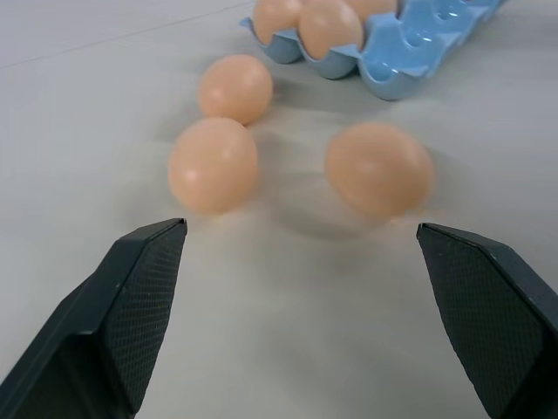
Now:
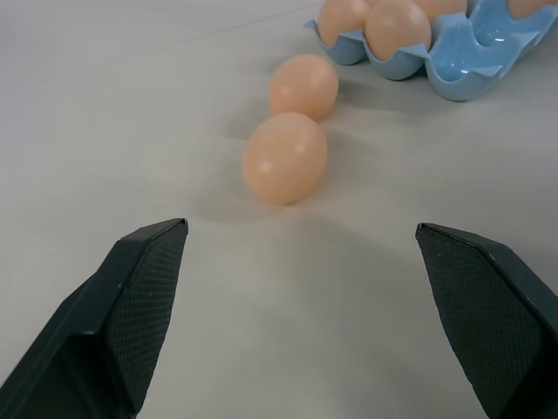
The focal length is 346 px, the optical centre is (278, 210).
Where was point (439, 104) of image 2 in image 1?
[373, 103]
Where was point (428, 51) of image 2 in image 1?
[359, 51]
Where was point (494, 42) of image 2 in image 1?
[423, 42]
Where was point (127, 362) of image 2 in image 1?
on the gripper
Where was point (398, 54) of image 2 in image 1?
[331, 54]
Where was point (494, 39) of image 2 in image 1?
[423, 39]
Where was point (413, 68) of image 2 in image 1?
[347, 67]
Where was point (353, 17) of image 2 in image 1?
[287, 16]
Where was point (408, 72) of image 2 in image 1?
[343, 71]
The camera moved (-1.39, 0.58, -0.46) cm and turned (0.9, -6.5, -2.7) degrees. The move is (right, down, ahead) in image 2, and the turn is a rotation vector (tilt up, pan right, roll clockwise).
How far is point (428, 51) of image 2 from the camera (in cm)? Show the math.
Match in image 1: (359, 51)
Lens distortion: small
Corrected for the turn = (359, 51) rotated by (-0.9, 6.5, 2.7) degrees = (409, 57)
Shift in x = 409 - 428 = -19 px
Pixels from centre = 409 - 278 = 131 px
Depth = (focal length * move right - pixels from centre * move ahead) / shift = (346 * (-1.39) - 131 * (-0.46)) / (-19) = (-480.94 - (-60.26)) / (-19) = -420.68 / (-19) = 22.1 cm
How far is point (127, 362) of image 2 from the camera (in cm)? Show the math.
Match in image 1: it moves with the camera, so can't triangulate
Estimated depth: about 6.3 cm
